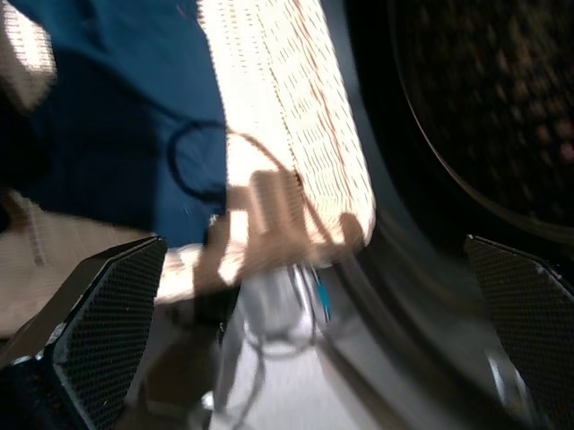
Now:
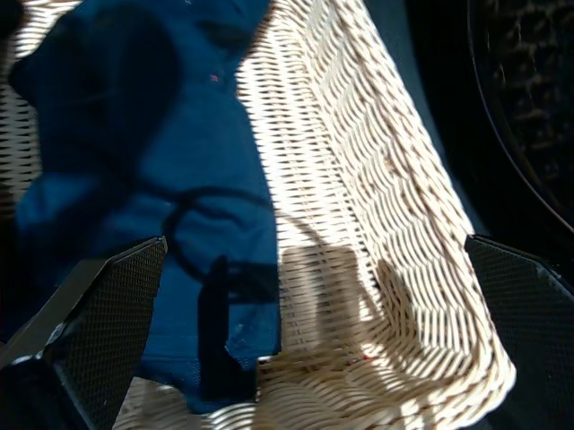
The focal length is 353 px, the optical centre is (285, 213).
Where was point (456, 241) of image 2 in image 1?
[347, 150]
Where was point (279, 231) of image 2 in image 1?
[229, 137]
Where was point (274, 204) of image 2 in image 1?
[226, 116]
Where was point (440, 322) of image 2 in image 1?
[334, 204]
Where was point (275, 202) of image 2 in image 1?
[227, 114]
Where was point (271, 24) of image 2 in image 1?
out of view
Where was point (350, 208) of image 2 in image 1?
[284, 123]
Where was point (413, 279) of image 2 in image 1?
[321, 176]
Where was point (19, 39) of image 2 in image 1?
out of view
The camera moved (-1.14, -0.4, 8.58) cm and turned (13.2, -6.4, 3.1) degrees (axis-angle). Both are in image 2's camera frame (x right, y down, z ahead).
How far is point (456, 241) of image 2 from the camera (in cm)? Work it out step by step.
In image 1: (347, 150)
Lens distortion: small
With the camera's turn undone = (347, 150) rotated by (-13.2, 6.4, -3.1) degrees = (386, 227)
Disparity in x = 386 − 456 = -70 px
Pixels from centre = 386 − 285 = 101 px
Depth = (focal length × move right − pixels from centre × move ahead) / disparity = (353 × (-1.14) − 101 × 8.58) / (-70) = (-402.42 − 866.58) / (-70) = -1269 / (-70) = 18.1 cm
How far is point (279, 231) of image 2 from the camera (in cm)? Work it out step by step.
In image 1: (229, 137)
Lens distortion: small
With the camera's turn undone = (229, 137) rotated by (-13.2, 6.4, -3.1) degrees = (268, 222)
Disparity in x = 268 − 279 = -11 px
Pixels from centre = 268 − 285 = -17 px
Depth = (focal length × move right − pixels from centre × move ahead) / disparity = (353 × (-1.14) − (-17) × 8.58) / (-11) = (-402.42 − (-145.86)) / (-11) = -256.56 / (-11) = 23.3 cm
